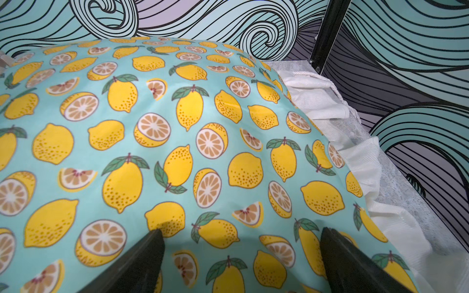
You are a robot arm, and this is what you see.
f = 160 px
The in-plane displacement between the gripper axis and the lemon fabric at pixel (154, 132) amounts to 5 cm left and 5 cm up.
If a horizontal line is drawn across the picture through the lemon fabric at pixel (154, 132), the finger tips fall below it.
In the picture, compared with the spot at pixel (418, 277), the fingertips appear higher.
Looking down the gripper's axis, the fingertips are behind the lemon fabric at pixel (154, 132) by 4 cm.
